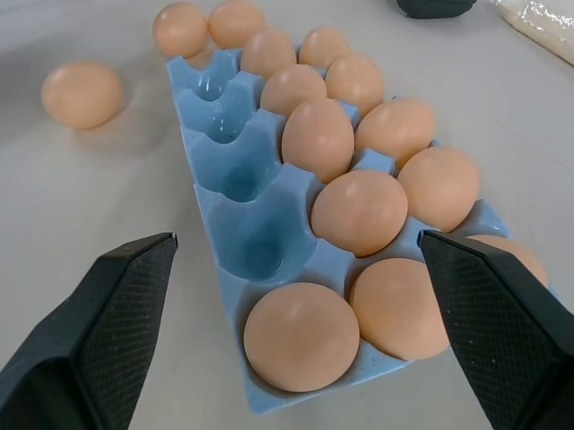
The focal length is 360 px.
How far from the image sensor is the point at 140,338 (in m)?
0.07

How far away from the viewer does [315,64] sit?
25.6 cm

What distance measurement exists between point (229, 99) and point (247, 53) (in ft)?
0.15

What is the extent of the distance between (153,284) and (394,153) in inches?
6.16

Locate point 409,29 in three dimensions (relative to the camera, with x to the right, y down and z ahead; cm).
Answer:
(13.7, -19.9, 38.0)

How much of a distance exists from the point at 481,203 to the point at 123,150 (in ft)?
0.71

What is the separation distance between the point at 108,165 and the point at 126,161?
0.01m

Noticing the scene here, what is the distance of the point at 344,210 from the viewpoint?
159 millimetres

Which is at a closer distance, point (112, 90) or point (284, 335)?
point (284, 335)

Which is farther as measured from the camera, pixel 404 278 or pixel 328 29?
pixel 328 29

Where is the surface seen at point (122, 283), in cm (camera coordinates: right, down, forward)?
(-3.1, 1.4, 6.8)

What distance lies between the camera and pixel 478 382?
0.244 feet

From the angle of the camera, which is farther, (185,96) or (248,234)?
(185,96)

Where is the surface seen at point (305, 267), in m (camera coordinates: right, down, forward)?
(0.009, 0.023, 0.148)

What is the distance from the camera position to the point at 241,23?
0.30 metres

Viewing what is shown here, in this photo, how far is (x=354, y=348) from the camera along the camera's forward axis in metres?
0.12

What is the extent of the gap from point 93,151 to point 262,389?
189 mm

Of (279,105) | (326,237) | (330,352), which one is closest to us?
(330,352)

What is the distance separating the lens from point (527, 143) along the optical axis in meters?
0.27

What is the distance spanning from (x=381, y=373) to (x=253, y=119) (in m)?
0.14

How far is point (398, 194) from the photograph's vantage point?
162 mm

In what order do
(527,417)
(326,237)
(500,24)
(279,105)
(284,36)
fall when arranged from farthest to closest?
(500,24), (284,36), (279,105), (326,237), (527,417)

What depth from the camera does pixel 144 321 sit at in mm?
78
